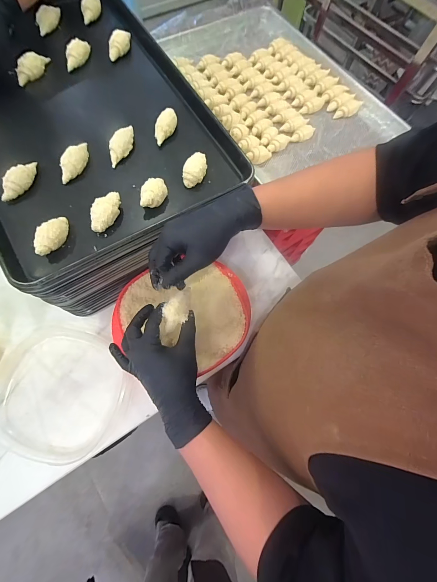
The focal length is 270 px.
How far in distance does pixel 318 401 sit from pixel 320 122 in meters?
0.693

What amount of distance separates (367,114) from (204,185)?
53.3 cm

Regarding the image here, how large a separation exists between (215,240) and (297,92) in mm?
603

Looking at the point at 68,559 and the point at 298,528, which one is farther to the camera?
the point at 68,559

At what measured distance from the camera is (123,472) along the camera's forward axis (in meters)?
1.255

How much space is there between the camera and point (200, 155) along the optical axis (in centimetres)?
44.0

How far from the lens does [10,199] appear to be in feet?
1.338

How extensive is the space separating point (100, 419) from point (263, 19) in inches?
44.25

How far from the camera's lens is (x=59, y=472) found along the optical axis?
0.450m

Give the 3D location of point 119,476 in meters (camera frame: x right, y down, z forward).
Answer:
(-0.456, 0.847, 1.250)

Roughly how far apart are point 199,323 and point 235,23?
88.8 centimetres

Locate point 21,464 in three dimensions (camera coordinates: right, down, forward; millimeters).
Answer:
(-326, 288, 449)

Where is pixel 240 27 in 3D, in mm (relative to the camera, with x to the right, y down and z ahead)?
(62, -770, 774)

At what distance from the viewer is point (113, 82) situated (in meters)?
0.521

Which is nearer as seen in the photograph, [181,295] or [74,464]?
[181,295]

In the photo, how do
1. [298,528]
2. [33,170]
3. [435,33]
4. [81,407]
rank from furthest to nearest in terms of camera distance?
[435,33] → [81,407] → [33,170] → [298,528]

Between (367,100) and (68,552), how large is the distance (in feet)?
6.397

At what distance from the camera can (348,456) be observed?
0.182m

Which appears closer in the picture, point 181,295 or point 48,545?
point 181,295

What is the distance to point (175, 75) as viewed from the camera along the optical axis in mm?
502

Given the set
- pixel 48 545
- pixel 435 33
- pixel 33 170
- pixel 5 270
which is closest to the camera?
pixel 5 270

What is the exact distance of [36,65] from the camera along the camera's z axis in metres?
0.481

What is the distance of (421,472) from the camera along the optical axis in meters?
0.142
